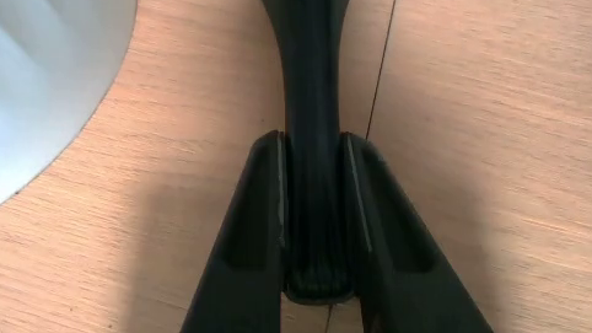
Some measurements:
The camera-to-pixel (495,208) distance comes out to 144 millimetres.
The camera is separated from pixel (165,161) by 137 millimetres.
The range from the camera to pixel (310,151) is 123 millimetres.
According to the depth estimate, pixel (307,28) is 130 millimetres from the camera.
